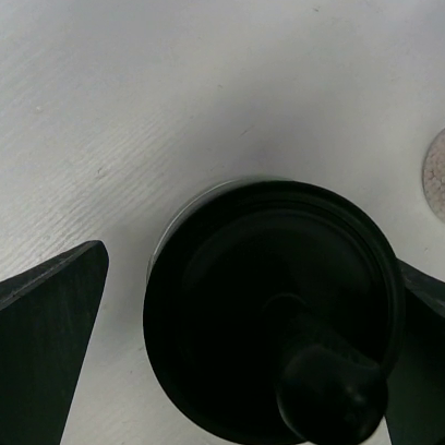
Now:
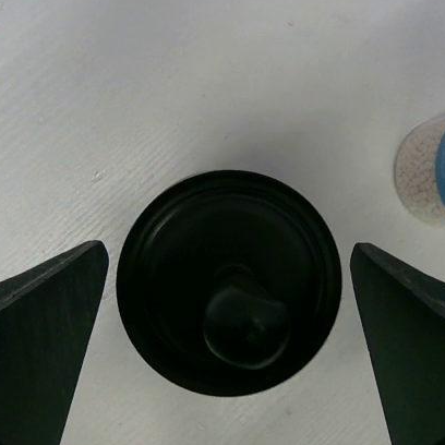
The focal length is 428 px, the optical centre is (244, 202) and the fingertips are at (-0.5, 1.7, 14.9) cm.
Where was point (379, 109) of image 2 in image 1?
[408, 106]
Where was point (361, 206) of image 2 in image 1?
[385, 211]
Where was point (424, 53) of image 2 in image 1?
out of view
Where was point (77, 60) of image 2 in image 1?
[80, 43]
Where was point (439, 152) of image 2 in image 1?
out of view
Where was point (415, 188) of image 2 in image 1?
out of view
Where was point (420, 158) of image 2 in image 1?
out of view
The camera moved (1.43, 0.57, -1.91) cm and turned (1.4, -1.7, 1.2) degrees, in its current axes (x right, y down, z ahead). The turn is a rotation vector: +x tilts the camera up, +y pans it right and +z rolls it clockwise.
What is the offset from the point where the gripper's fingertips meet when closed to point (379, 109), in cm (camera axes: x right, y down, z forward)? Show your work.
In image 1: (408, 106)
Lens distortion: small
Corrected for the turn = (408, 106) rotated by (-1.4, 1.7, -1.2) degrees = (420, 112)
Shift in x = 420 - 379 = 41 px
Pixels from centre = 420 - 244 = 176 px
Depth = (focal length × move right - pixels from centre × move ahead) / shift = (428 × 1.43 - 176 × (-1.91)) / 41 = (612.04 - (-336.16)) / 41 = 948.2 / 41 = 23.1 cm
Right of the camera = (x - centre x) × depth / focal length = (379 - 244) × 23.1 / 428 = 7.3 cm
Down from the camera = (y - centre y) × depth / focal length = (109 - 202) × 23.1 / 428 = -5.0 cm
From the fingertips = (right, down, depth) - fingertips = (7.3, -5.0, 23.1) - (-0.5, 1.7, 14.9) = (7.8, -6.7, 8.2) cm
Between the fingers? no
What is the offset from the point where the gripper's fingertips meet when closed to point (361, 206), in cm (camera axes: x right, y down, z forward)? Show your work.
In image 1: (385, 211)
Lens distortion: small
Corrected for the turn = (385, 211) rotated by (-1.4, 1.7, -1.2) degrees = (400, 218)
Shift in x = 400 - 361 = 39 px
Pixels from centre = 400 - 244 = 156 px
Depth = (focal length × move right - pixels from centre × move ahead) / shift = (428 × 1.43 - 156 × (-1.91)) / 39 = (612.04 - (-297.96)) / 39 = 910 / 39 = 23.3 cm
Right of the camera = (x - centre x) × depth / focal length = (361 - 244) × 23.3 / 428 = 6.4 cm
Down from the camera = (y - centre y) × depth / focal length = (206 - 202) × 23.3 / 428 = 0.2 cm
From the fingertips = (right, down, depth) - fingertips = (6.4, 0.2, 23.3) - (-0.5, 1.7, 14.9) = (6.9, -1.5, 8.4) cm
Between the fingers? no
